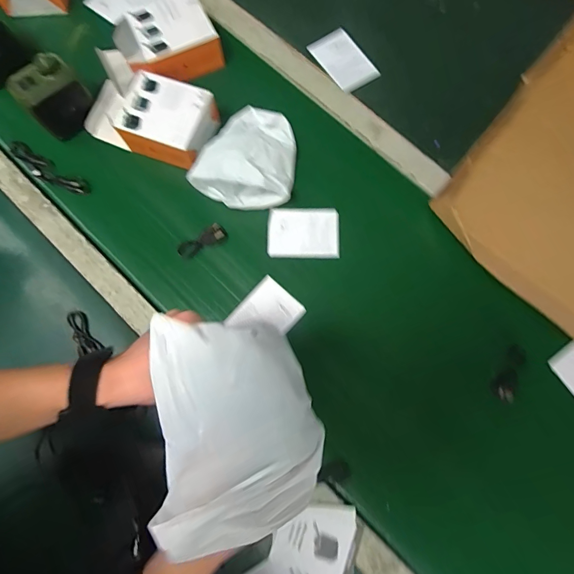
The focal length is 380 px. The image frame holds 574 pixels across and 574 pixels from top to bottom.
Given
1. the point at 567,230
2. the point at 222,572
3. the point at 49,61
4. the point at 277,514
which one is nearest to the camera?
the point at 277,514

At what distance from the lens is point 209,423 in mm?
250

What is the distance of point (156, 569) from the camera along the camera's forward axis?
26.7 centimetres

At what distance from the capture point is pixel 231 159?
19.62 inches

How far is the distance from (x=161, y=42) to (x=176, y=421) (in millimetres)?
547

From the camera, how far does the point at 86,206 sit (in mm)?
556

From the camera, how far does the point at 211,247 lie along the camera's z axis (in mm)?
548

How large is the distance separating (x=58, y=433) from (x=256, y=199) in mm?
400

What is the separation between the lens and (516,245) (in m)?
0.582

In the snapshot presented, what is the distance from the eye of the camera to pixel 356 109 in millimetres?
591

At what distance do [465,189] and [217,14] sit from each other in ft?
1.638

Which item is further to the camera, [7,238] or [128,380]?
[7,238]

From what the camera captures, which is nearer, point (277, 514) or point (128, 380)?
point (277, 514)

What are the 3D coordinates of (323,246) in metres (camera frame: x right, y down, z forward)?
(0.053, -0.059, 0.544)

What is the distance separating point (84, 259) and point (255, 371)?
1.322 ft

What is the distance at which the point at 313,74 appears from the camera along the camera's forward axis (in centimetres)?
61.2

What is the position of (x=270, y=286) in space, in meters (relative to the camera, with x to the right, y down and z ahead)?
(-0.022, -0.001, 0.528)

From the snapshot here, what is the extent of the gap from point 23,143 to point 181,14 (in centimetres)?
31.1

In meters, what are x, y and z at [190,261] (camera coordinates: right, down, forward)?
(-0.139, -0.036, 0.545)

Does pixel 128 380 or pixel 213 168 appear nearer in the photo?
pixel 128 380

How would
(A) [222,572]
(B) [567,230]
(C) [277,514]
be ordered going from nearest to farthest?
(C) [277,514] < (A) [222,572] < (B) [567,230]

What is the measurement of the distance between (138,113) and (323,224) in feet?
0.992

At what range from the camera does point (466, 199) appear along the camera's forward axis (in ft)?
1.950
